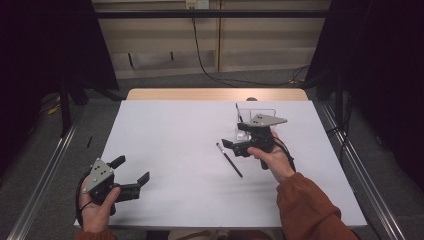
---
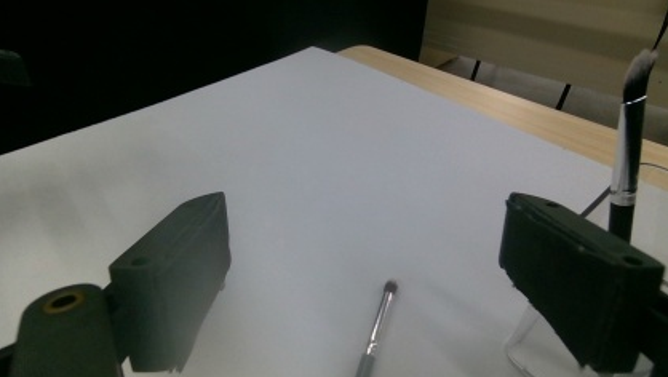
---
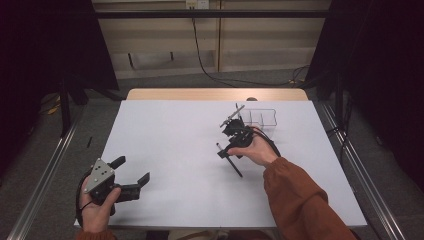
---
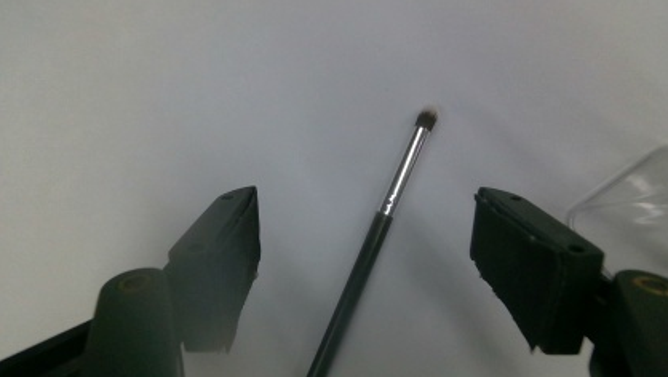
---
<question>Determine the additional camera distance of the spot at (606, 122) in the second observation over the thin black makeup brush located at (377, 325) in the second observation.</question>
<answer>approximately 1251 millimeters</answer>
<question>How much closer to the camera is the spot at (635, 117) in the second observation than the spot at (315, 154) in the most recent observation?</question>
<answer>40 millimeters</answer>
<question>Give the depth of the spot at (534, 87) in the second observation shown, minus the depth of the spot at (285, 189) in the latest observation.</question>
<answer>1573 millimeters</answer>
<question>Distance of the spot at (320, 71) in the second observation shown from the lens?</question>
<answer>approximately 481 millimeters</answer>
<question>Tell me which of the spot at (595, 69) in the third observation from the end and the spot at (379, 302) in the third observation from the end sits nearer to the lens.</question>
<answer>the spot at (379, 302) in the third observation from the end</answer>
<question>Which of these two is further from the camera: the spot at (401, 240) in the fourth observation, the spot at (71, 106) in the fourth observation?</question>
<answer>the spot at (71, 106) in the fourth observation</answer>
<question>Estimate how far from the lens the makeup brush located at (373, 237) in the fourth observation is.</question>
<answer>approximately 142 millimeters</answer>
